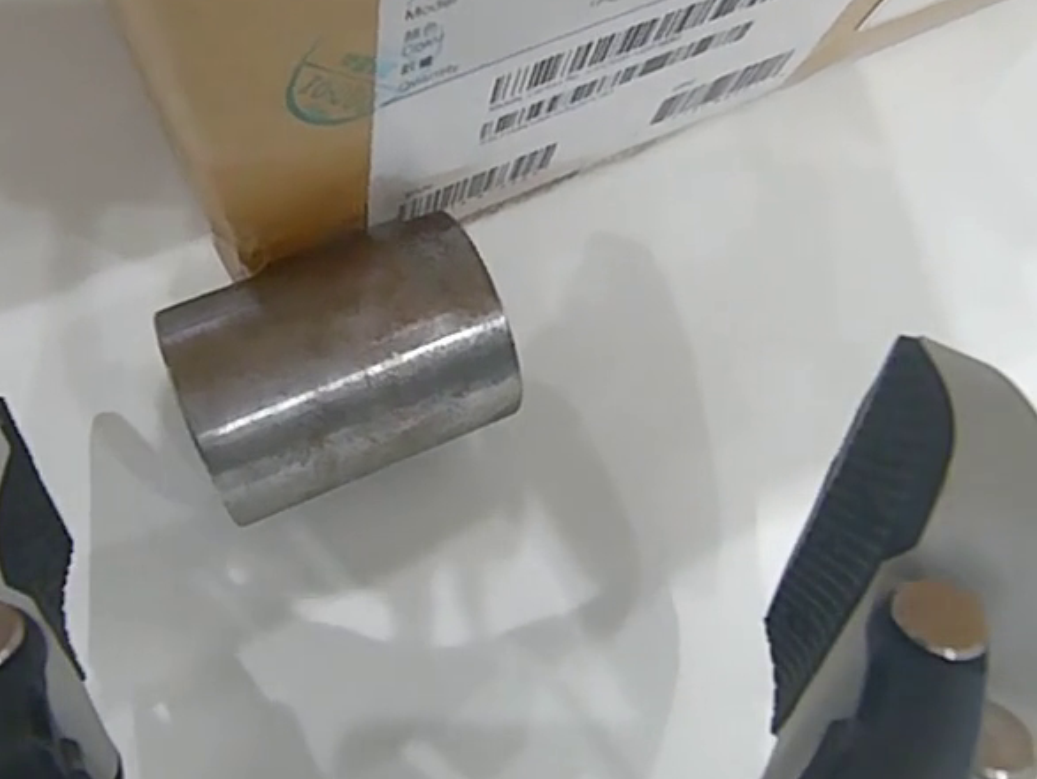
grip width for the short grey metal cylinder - 52 mm
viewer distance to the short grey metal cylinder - 136 mm
